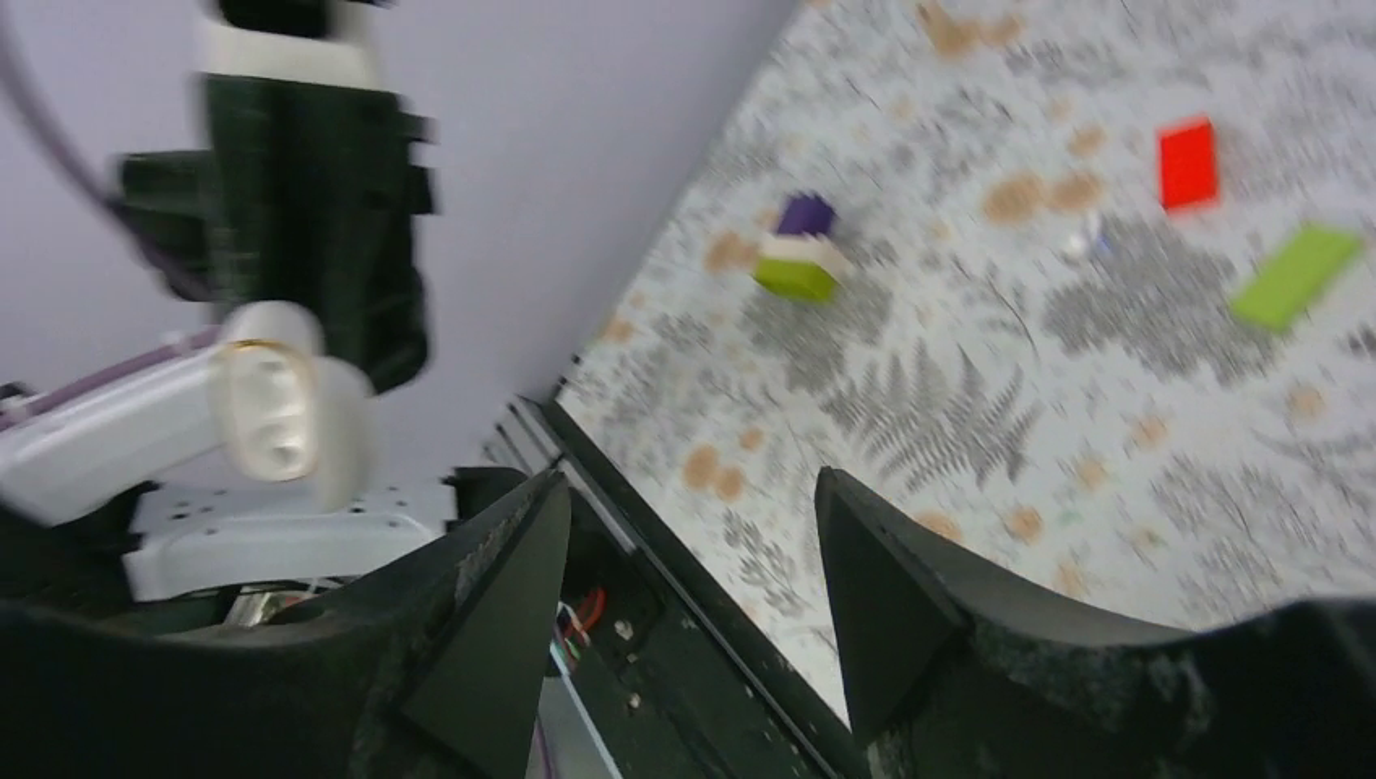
[INFO] the lime-green rectangular block at (x=1321, y=250) range from camera: 12.9 inches
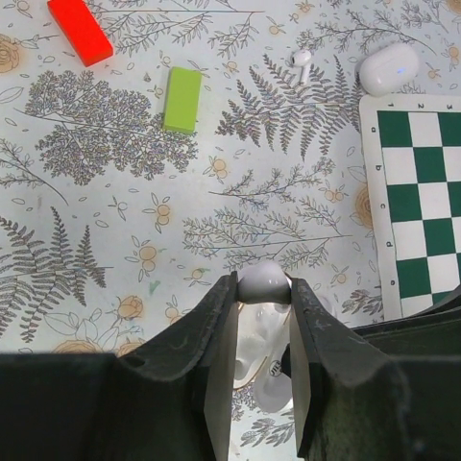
[INFO] the lime-green block at (x=186, y=79) range from camera: 13.2 inches
